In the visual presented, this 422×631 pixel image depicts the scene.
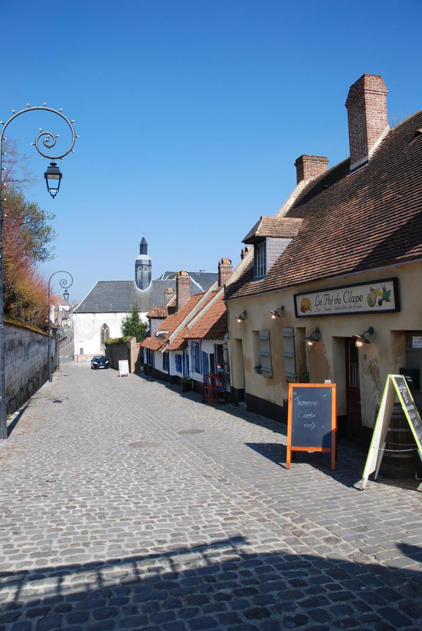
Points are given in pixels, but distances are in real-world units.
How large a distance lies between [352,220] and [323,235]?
1.22m

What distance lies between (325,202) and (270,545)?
35.6 feet

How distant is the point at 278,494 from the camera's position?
7133 millimetres

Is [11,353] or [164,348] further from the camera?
[164,348]

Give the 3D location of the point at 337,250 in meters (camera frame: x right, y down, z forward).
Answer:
(2.84, -1.47, 10.75)

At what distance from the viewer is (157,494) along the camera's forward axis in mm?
7301

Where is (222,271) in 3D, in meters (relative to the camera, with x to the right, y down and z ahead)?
(0.58, -2.24, 24.66)

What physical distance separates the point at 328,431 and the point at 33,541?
16.6 ft

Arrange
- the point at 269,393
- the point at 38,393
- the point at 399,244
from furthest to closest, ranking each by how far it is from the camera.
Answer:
1. the point at 38,393
2. the point at 269,393
3. the point at 399,244

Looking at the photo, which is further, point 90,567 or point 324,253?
point 324,253

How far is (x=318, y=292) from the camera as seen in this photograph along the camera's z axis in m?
10.9

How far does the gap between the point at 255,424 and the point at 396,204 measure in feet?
23.0

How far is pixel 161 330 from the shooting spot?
29.0 metres

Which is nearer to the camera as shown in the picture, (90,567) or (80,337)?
(90,567)

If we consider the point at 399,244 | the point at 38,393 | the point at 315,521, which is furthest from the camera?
the point at 38,393

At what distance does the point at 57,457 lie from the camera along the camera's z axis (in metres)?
10.1

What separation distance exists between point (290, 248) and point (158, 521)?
31.4ft

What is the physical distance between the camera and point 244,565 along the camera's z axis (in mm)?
4875

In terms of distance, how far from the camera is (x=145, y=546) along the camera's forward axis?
17.6 feet

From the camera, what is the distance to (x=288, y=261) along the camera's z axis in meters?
13.3

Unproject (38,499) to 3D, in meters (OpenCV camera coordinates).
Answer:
(-2.55, 2.73, 7.11)

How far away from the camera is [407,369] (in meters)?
8.19

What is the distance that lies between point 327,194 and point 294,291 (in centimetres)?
405
